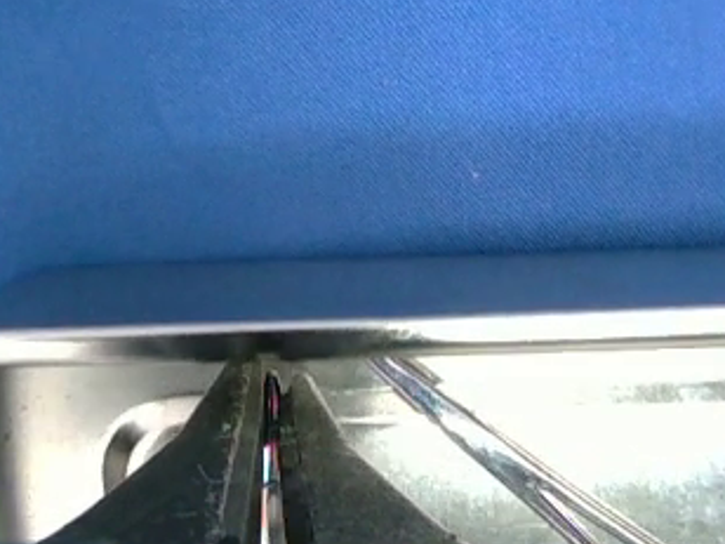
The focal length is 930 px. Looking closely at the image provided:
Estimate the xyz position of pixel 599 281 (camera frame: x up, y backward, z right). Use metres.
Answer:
(-0.001, -0.137, 0.034)

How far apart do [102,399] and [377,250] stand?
5.4 centimetres

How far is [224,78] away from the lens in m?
0.141

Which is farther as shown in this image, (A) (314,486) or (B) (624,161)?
(B) (624,161)

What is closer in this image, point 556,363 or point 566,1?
point 566,1

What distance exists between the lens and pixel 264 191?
147mm

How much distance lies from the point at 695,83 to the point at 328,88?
5.7cm

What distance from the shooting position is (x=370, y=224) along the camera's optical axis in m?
0.151

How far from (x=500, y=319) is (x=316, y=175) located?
1.61 inches

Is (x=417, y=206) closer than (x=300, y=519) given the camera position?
No

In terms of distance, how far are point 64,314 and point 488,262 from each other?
0.065m

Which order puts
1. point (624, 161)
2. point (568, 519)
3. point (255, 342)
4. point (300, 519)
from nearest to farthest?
1. point (300, 519)
2. point (255, 342)
3. point (624, 161)
4. point (568, 519)

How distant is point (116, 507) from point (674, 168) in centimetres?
10.5

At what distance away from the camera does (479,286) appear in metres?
0.137

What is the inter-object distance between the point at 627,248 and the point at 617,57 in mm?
31

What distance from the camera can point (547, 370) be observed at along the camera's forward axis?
0.538 ft

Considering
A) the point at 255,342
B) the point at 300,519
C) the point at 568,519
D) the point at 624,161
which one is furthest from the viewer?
the point at 568,519

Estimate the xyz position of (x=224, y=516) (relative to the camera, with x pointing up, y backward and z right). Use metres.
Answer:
(-0.023, -0.085, -0.013)

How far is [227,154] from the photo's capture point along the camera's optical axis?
0.145 m

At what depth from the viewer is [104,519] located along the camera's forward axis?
0.273 feet

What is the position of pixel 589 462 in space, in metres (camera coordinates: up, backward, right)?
(-0.034, -0.170, 0.041)

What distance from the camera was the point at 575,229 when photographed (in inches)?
6.06

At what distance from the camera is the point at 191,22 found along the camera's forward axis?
0.138 metres
